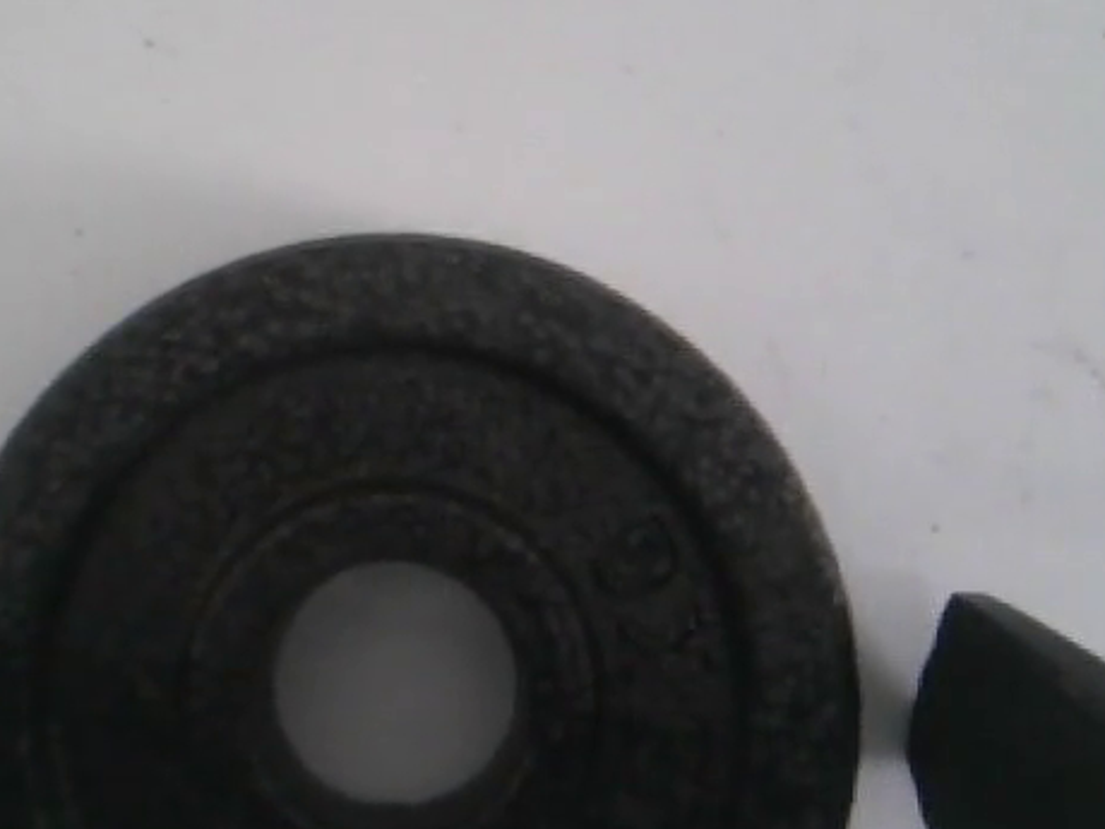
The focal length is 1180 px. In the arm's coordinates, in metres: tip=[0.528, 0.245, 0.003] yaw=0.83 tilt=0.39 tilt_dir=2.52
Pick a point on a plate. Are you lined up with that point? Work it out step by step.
Plate: pixel (642, 637)
Going straight down, the gripper lands at: (440, 674)
Error right in the image ≈ 0.020 m
Error up in the image ≈ 0.006 m
Image right, in the arm's axes = (cos(yaw), sin(yaw)) = (cos(0.83), sin(0.83)) = (0.675, 0.738)
Image up, in the arm's axes = (-sin(yaw), cos(yaw)) = (-0.738, 0.675)
Move = error right × image right + error up × image up = 0.020 × (0.675, 0.738) + 0.006 × (-0.738, 0.675) = (0.009, 0.019) m
Goal = tip + move = (0.528, 0.245) + (0.009, 0.019) = (0.537, 0.264) m
Length of the move = √(0.009² + 0.019²) = 0.021 m
Lined up (within 0.02 m)? 0.021 ≥ 0.02, so no
